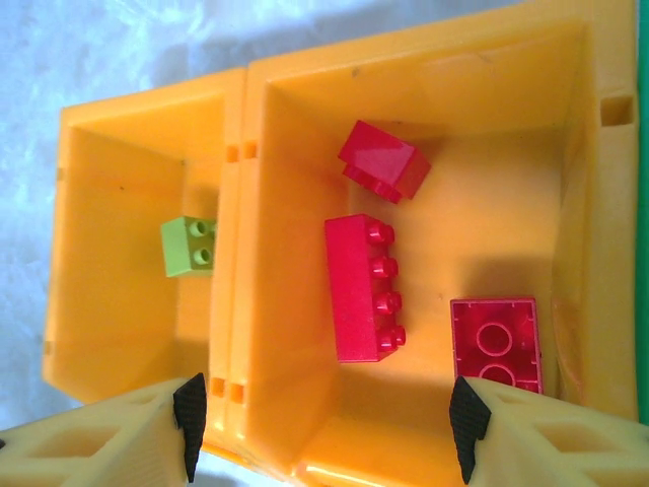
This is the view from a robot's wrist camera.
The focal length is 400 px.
(1) Could you check whether the green lego at pixel column 188, row 235 is right or left of the gripper in this image?
Solution: Left
(2) To place the green lego at pixel column 188, row 235 at the red lego at pixel column 366, row 303, which direction across the image would it travel, left or right?
Solution: Right
(3) moving the gripper 5 centimetres forward: do the fingertips end up short of the red lego at pixel column 366, row 303?
Solution: Yep
(4) Would the fingertips end up beyond the green lego at pixel column 188, row 235 if the gripper moved forward exactly 9 centimetres?
Solution: Nope
